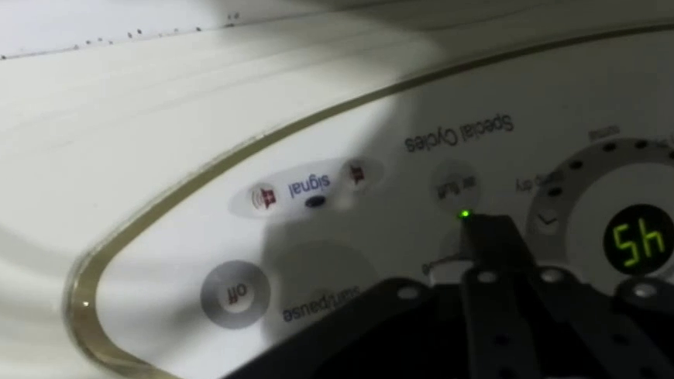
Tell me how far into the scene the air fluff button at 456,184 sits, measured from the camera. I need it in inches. 7.4 inches.
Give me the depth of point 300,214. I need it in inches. 6.9 inches.
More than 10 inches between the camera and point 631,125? No.
